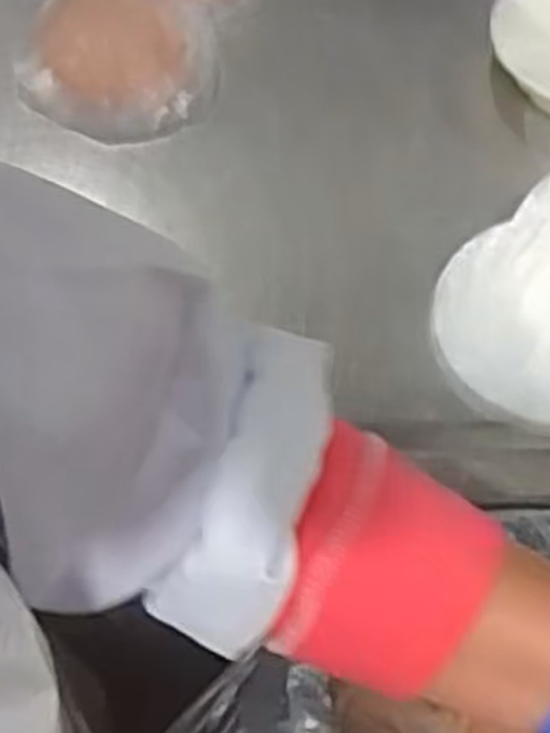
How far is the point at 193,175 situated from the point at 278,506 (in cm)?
32.3

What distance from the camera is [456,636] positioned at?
13.31 inches

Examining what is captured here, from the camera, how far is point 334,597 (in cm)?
34.1

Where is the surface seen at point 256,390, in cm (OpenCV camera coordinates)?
(-0.6, 0.8, 34.0)

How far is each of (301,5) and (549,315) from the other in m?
0.26

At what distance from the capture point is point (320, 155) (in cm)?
63.0

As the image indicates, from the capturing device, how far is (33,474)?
310 millimetres

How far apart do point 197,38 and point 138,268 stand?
342 millimetres

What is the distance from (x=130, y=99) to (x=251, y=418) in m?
0.33

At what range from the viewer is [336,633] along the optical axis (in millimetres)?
349

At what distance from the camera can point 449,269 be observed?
588mm

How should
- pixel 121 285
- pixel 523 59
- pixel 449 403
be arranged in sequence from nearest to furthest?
pixel 121 285
pixel 449 403
pixel 523 59

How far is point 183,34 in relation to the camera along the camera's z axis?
1.996 ft

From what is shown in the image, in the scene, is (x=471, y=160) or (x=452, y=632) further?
(x=471, y=160)

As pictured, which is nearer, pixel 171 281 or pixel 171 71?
pixel 171 281

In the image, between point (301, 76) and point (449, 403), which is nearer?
point (449, 403)

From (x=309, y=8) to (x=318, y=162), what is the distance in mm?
115

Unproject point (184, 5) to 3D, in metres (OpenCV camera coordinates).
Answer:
(-0.057, -0.231, 0.618)

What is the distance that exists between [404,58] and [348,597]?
0.42m

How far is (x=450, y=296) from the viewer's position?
584 millimetres

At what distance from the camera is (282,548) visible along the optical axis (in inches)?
12.92

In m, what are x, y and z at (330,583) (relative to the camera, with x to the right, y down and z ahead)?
(0.017, 0.070, 0.339)

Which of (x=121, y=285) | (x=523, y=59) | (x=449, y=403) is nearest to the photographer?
(x=121, y=285)
